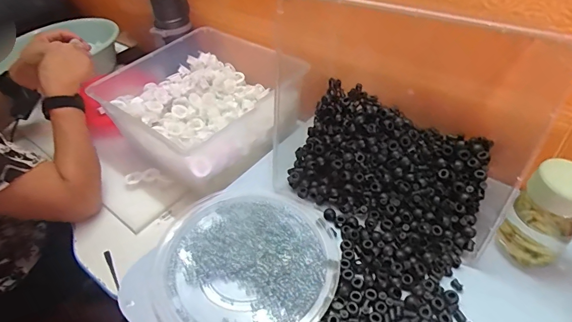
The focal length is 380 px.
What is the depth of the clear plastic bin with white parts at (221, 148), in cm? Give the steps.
Endpoints: (162, 169), (297, 58)
Physical size ≈ 34.3 cm
Size in pixels = √((297 − 162)² + (169 − 58)²) = 175 px
Distance = focal length × physical size / size in pixels = 380 × 34.3 / 175 = 74.5 cm
